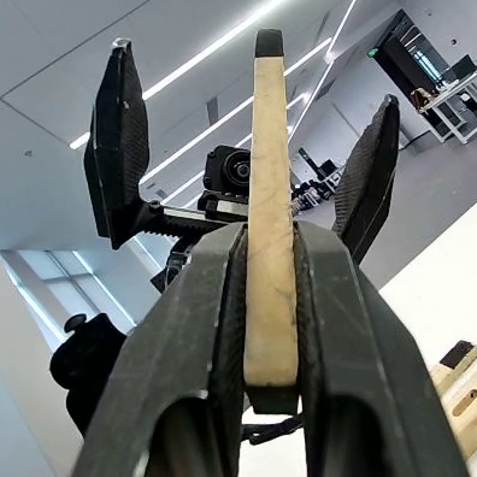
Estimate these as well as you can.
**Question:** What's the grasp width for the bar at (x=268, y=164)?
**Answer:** It's about 11 mm across.

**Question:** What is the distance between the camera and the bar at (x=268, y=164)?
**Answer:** It's 105 mm away.

